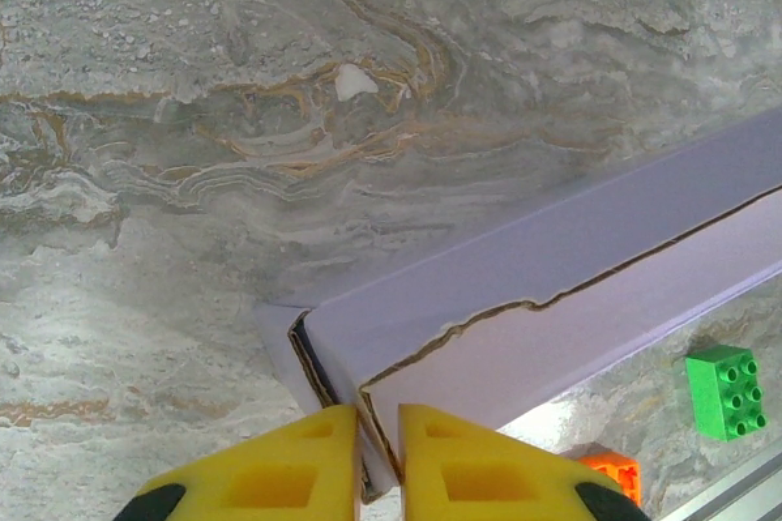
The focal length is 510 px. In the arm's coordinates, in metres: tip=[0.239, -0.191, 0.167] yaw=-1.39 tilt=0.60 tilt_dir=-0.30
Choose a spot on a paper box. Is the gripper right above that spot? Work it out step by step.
Paper box: at (560, 306)
Going straight down, the gripper lands at: (281, 343)
Offset right in the image ~ 0.043 m
Offset up in the image ~ 0.023 m
Image right, in the arm's axes = (cos(yaw), sin(yaw)) = (cos(-1.39), sin(-1.39)) = (0.180, -0.984)
Image up, in the arm's axes = (-sin(yaw), cos(yaw)) = (0.984, 0.180)
Move = offset right * image right + offset up * image up = 0.043 * (0.180, -0.984) + 0.023 * (0.984, 0.180) = (0.030, -0.038) m
Goal = tip + move = (0.239, -0.191) + (0.030, -0.038) = (0.269, -0.229) m
Length of the move = sqrt(0.030**2 + (-0.038)**2) = 0.048 m
Lined up (within 0.02 m)? 0.048 >= 0.02, so no
